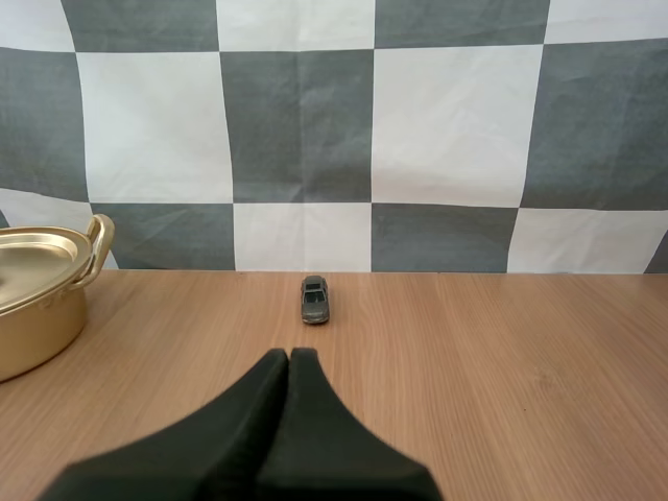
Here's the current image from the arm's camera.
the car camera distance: 38cm
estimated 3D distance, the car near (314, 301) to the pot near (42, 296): 22cm
